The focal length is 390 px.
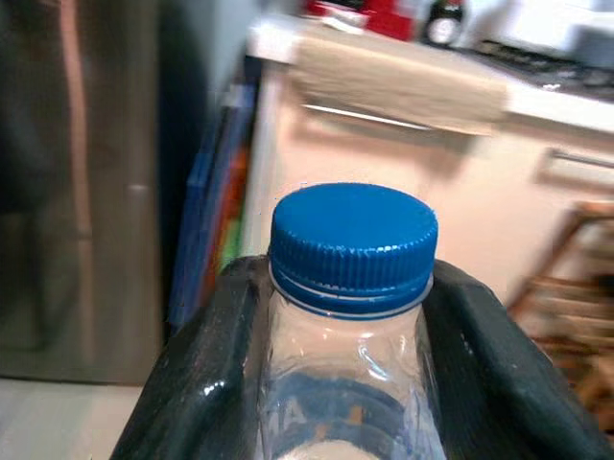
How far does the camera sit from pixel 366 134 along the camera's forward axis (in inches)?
24.48

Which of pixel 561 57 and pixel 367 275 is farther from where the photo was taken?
pixel 561 57

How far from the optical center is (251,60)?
55.7 cm

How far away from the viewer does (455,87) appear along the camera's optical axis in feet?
1.860

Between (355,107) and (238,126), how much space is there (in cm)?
18.2

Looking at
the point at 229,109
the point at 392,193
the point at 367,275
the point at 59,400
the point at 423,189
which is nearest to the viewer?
the point at 367,275

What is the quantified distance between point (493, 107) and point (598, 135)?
211mm

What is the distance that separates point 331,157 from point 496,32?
588mm

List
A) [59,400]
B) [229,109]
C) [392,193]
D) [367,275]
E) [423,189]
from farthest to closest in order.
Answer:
[59,400] > [423,189] > [229,109] > [392,193] > [367,275]

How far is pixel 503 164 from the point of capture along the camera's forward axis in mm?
666

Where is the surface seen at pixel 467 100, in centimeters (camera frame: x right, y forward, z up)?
(23.3, 57.6, 19.4)

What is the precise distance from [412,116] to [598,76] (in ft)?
1.285

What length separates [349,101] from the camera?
0.571 metres

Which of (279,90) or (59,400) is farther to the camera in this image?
(59,400)

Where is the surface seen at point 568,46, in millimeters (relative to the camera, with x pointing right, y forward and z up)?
(571, 858, 409)

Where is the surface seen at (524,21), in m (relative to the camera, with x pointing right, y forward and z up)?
(0.468, 0.848, 0.459)

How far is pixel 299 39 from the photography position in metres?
0.531

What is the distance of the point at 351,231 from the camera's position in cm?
6.6

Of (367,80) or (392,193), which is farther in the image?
(367,80)

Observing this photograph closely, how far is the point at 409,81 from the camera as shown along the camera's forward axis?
1.834 feet

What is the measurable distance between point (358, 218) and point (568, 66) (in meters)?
0.965

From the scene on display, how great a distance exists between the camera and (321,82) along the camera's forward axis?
0.557 metres

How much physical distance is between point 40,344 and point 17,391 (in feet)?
0.393
